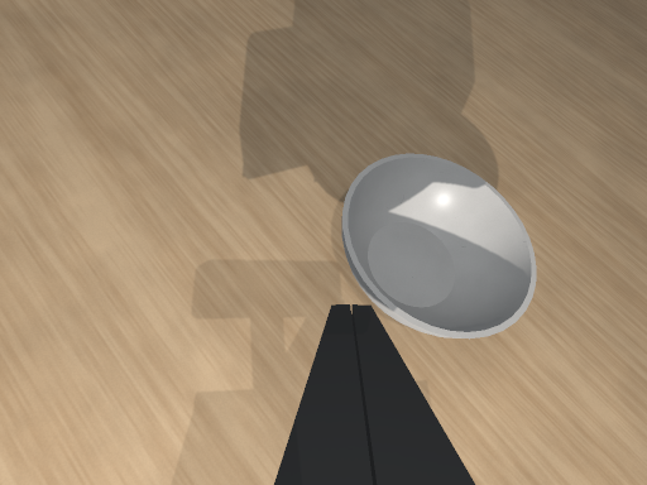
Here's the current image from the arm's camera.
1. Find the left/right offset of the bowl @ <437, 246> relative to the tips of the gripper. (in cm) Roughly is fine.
About 6 cm to the right, I think.
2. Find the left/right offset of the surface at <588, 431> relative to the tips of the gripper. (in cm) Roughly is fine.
About 14 cm to the right, I think.
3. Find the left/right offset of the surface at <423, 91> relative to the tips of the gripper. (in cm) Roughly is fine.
About 8 cm to the right, I think.
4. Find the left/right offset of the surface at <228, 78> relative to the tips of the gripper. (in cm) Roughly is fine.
About 8 cm to the left, I think.
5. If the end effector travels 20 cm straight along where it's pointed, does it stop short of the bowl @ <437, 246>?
Nope
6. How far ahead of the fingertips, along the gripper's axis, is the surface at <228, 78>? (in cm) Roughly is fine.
About 18 cm along the axis.
